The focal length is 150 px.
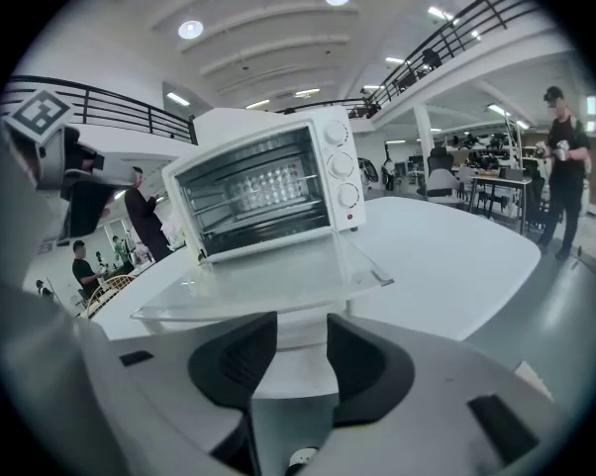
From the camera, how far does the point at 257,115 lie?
3.316 m

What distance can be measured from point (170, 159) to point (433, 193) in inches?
208.11

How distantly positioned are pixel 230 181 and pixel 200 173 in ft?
0.646

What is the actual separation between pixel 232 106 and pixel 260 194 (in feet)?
30.681

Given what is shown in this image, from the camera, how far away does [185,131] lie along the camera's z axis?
3382 millimetres

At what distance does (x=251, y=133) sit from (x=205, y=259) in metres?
0.312

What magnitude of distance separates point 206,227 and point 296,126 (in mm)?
336

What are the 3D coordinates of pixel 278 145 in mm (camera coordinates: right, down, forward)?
(-47, -221, 325)

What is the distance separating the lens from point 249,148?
0.302 metres

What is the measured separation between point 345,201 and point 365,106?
7.453m

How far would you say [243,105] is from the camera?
6205 millimetres

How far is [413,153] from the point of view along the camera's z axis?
21.662 ft

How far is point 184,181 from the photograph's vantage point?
309 mm

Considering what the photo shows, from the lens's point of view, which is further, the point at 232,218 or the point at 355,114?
the point at 355,114

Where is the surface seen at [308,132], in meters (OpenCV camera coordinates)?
(0.020, -0.216, 0.267)

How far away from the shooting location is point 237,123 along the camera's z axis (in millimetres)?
3359

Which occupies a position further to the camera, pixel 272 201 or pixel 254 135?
pixel 272 201

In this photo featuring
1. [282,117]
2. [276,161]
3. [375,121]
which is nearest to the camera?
[282,117]

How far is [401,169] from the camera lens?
577.9cm

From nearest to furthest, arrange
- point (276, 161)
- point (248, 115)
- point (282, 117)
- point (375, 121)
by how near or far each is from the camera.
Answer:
point (282, 117), point (276, 161), point (248, 115), point (375, 121)

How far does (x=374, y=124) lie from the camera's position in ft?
15.298

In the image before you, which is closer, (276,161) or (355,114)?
(276,161)

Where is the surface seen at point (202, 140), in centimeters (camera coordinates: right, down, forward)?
(-281.5, -287.8, 350.9)
